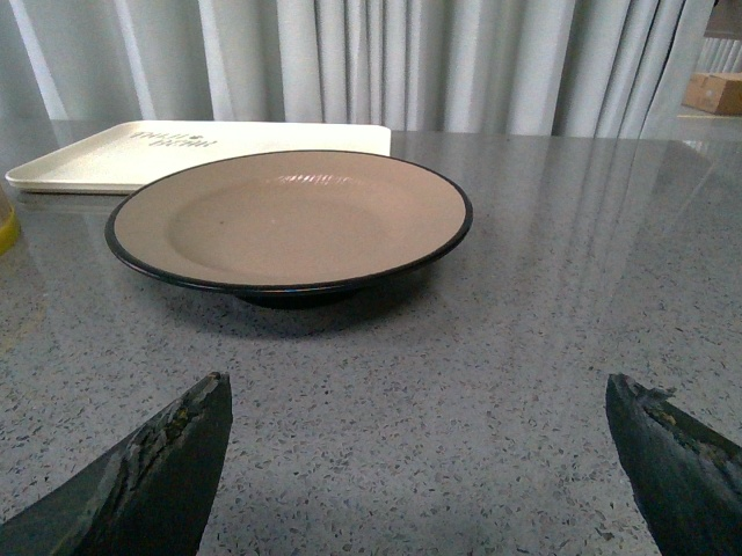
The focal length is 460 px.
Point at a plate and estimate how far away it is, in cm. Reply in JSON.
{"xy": [291, 220], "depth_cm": 34.9}
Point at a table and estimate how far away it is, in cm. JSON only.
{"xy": [523, 382], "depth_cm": 22.6}
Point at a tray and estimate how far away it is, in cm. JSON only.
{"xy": [174, 151], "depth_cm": 57.5}
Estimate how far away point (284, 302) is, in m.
0.277
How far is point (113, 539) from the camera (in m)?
0.064
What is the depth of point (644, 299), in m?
0.295
